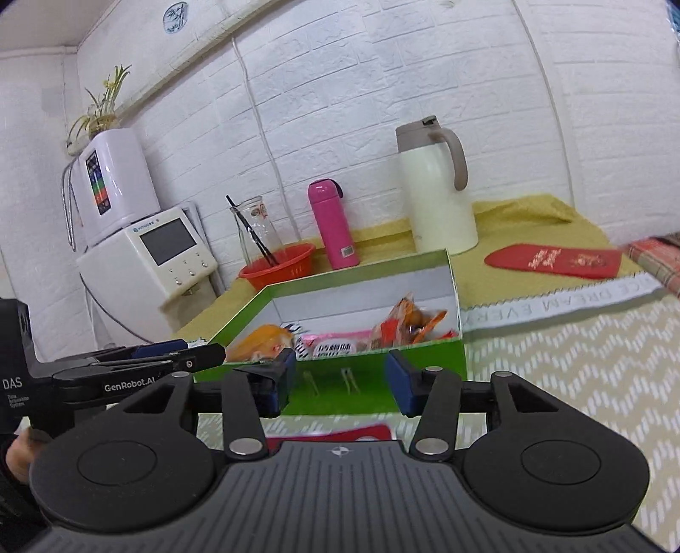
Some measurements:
Seen from the camera, the spot at pixel 202,148 lies at a depth of 0.768 m.
The actual distance between the spot at pixel 126,71 and the spot at pixel 277,293 is close to 0.820 m.
From the look of it, the spot at pixel 277,293 is 0.484 m from the camera.
The camera sees the spot at pixel 312,148 at a depth of 0.691 m.
